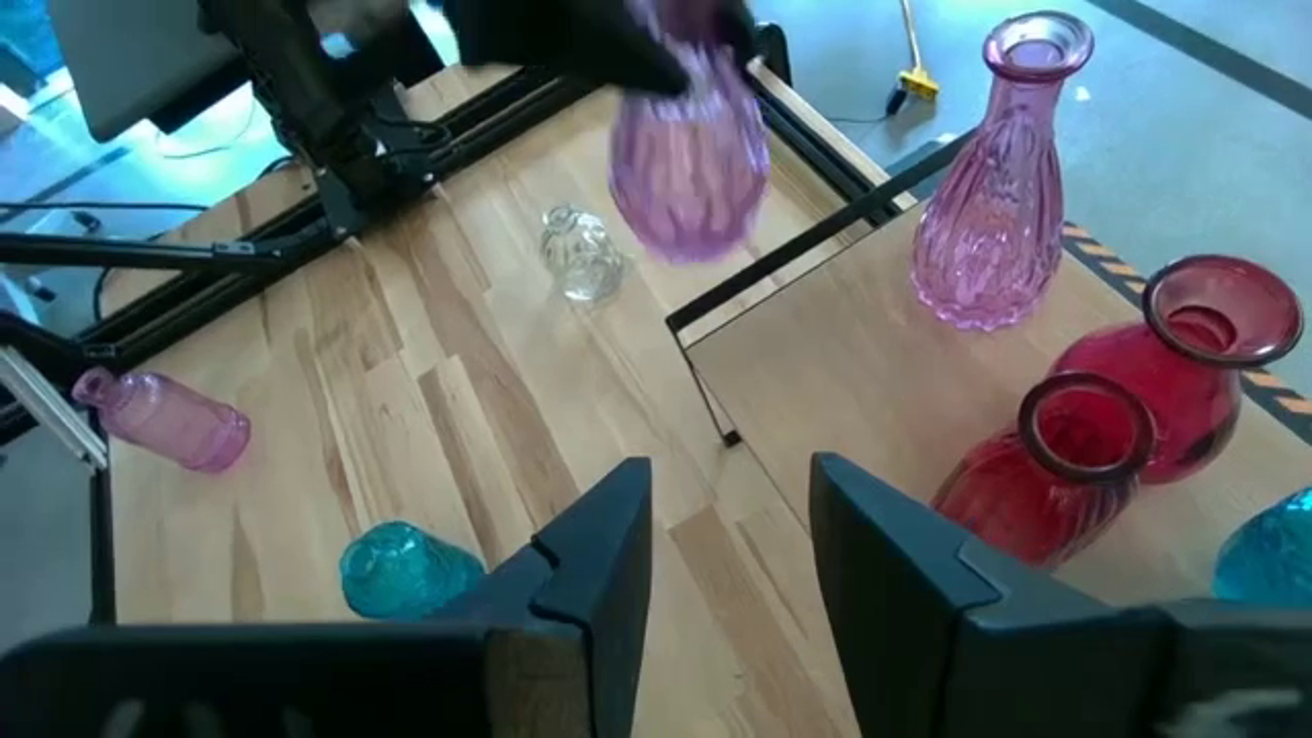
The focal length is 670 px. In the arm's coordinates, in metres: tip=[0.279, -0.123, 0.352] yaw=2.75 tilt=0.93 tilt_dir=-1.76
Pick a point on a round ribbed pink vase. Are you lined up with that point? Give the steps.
Round ribbed pink vase: pixel (689, 144)
Where the gripper would land, going straight down: (837, 689)
Offset right in the image ≈ -0.016 m
Offset up in the image ≈ 0.137 m
Image right, in the arm's axes = (cos(yaw), sin(yaw)) = (cos(2.75), sin(2.75)) = (-0.924, 0.382)
Image up, in the arm's axes = (-sin(yaw), cos(yaw)) = (-0.382, -0.924)
Move = offset right × image right + offset up × image up = -0.016 × (-0.924, 0.382) + 0.137 × (-0.382, -0.924) = (-0.038, -0.133) m
New position = tip + move = (0.279, -0.123) + (-0.038, -0.133) = (0.241, -0.256) m
Distance to move = √((-0.038)² + (-0.133)²) = 0.138 m
Lined up (within 0.02 m)? 0.138 ≥ 0.02, so no
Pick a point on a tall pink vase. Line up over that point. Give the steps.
Tall pink vase: pixel (987, 257)
Where the gripper would land, going straight down: (837, 689)
Offset right in the image ≈ 0.097 m
Offset up in the image ≈ 0.159 m
Image right, in the arm's axes = (cos(yaw), sin(yaw)) = (cos(2.75), sin(2.75)) = (-0.924, 0.382)
Image up, in the arm's axes = (-sin(yaw), cos(yaw)) = (-0.382, -0.924)
Move = offset right × image right + offset up × image up = 0.097 × (-0.924, 0.382) + 0.159 × (-0.382, -0.924) = (-0.150, -0.110) m
New position = tip + move = (0.279, -0.123) + (-0.150, -0.110) = (0.129, -0.233) m
Distance to move = √((-0.150)² + (-0.110)²) = 0.186 m
Lined up before the move (within 0.02 m)? 0.186 ≥ 0.02, so no
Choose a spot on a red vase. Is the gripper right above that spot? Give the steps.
Red vase: pixel (1222, 316)
Where the gripper would land, going straight down: (837, 689)
Offset right in the image ≈ 0.150 m
Offset up in the image ≈ 0.088 m
Image right, in the arm's axes = (cos(yaw), sin(yaw)) = (cos(2.75), sin(2.75)) = (-0.924, 0.382)
Image up, in the arm's axes = (-sin(yaw), cos(yaw)) = (-0.382, -0.924)
Move = offset right × image right + offset up × image up = 0.150 × (-0.924, 0.382) + 0.088 × (-0.382, -0.924) = (-0.172, -0.024) m
New position = tip + move = (0.279, -0.123) + (-0.172, -0.024) = (0.107, -0.147) m
Distance to move = √((-0.172)² + (-0.024)²) = 0.174 m
Lined up (within 0.02 m)? 0.174 ≥ 0.02, so no
